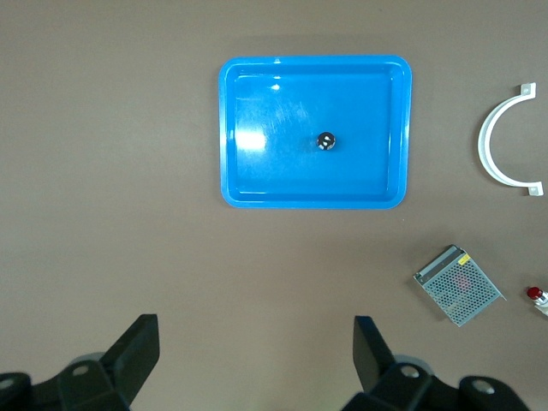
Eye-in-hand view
Grasp planning: width of the blue tray, in inches? 13.0 in.
If I'm looking through this camera, how far away is the blue tray, in inches? 23.8 in.
